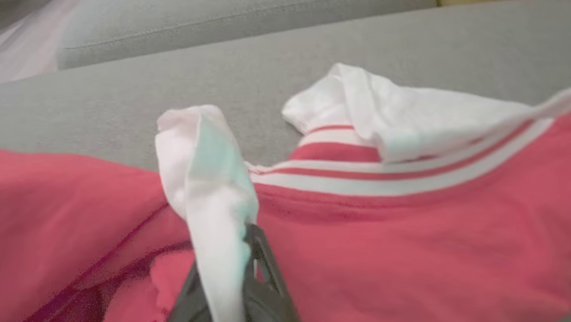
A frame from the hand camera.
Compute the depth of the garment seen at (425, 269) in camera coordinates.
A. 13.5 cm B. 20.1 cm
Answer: A. 13.5 cm
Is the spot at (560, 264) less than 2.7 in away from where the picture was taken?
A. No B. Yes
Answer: A. No
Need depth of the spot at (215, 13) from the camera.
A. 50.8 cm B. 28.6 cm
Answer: A. 50.8 cm
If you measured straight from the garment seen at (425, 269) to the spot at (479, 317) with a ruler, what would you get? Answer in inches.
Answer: 0.9 in.
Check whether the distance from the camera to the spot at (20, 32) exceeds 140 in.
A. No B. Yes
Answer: A. No
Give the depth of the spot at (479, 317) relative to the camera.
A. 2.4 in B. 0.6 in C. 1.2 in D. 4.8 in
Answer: D. 4.8 in
